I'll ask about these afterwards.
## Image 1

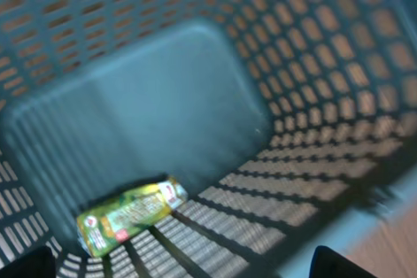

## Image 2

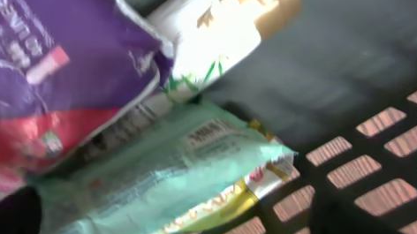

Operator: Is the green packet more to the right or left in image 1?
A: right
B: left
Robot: B: left
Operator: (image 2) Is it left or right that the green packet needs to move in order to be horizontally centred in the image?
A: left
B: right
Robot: B: right
